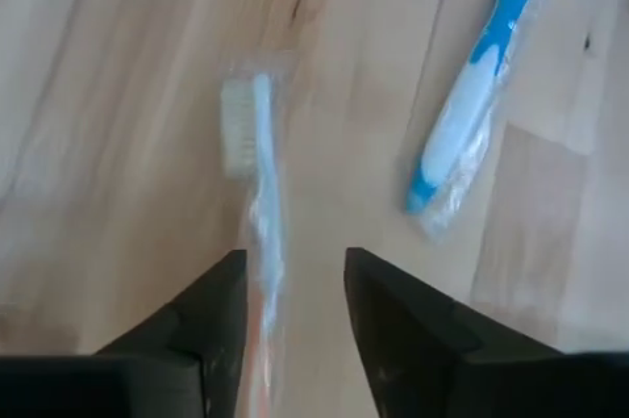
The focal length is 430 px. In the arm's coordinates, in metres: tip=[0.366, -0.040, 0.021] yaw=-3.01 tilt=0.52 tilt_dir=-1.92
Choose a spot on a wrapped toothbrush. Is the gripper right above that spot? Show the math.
Wrapped toothbrush: at (258, 182)
Spot straight below the gripper: (268, 253)
Offset right in the picture ~ -0.003 m
Offset up in the picture ~ 0.024 m
Picture right, in the arm's axes = (cos(yaw), sin(yaw)) = (cos(-3.01), sin(-3.01)) = (-0.991, -0.131)
Picture up, in the arm's axes = (-sin(yaw), cos(yaw)) = (0.131, -0.991)
Move = offset right * picture right + offset up * picture up = -0.003 * (-0.991, -0.131) + 0.024 * (0.131, -0.991) = (0.006, -0.023) m
Target = tip + move = (0.366, -0.040) + (0.006, -0.023) = (0.372, -0.063) m
Distance to move = sqrt(0.006**2 + (-0.023)**2) = 0.024 m
Lined up (within 0.02 m)? 0.024 >= 0.02, so no
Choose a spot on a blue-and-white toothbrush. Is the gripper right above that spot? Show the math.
Blue-and-white toothbrush: at (470, 90)
Spot straight below the gripper: (268, 253)
Offset right in the picture ~ 0.077 m
Offset up in the picture ~ 0.060 m
Picture right, in the arm's axes = (cos(yaw), sin(yaw)) = (cos(-3.01), sin(-3.01)) = (-0.991, -0.131)
Picture up, in the arm's axes = (-sin(yaw), cos(yaw)) = (0.131, -0.991)
Move = offset right * picture right + offset up * picture up = 0.077 * (-0.991, -0.131) + 0.060 * (0.131, -0.991) = (-0.068, -0.070) m
Target = tip + move = (0.366, -0.040) + (-0.068, -0.070) = (0.298, -0.110) m
Distance to move = sqrt((-0.068)**2 + (-0.070)**2) = 0.098 m
Lined up (within 0.02 m)? 0.098 >= 0.02, so no
